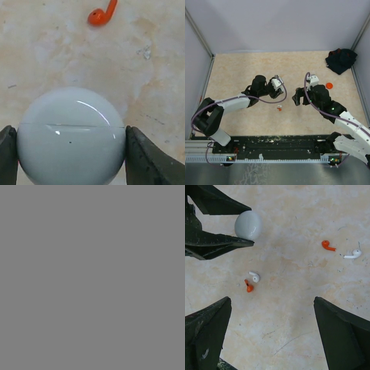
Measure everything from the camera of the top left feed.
**Question:** Is the separation between the round glossy white case at pixel (71, 142) and the camera under 7 cm?
**Answer:** Nope.

**Question:** Pixel (115, 146) — depth? (Unit: centimetres) Leave out the unit.
**Answer:** 13.1

**Question:** What distance is pixel (9, 183) from the camera at? (Unit: centimetres) Leave out the unit.
**Answer:** 12.4

**Question:** depth from camera for pixel (179, 23)
(Unit: centimetres) Leave out the unit.
**Answer:** 27.2

**Question:** Which lies at the greater depth: pixel (178, 23) or pixel (130, 145)?
**Answer:** pixel (178, 23)

**Question:** Is pixel (159, 37) nearer the camera than pixel (101, 127), or is it the reverse?
**Answer:** pixel (101, 127)

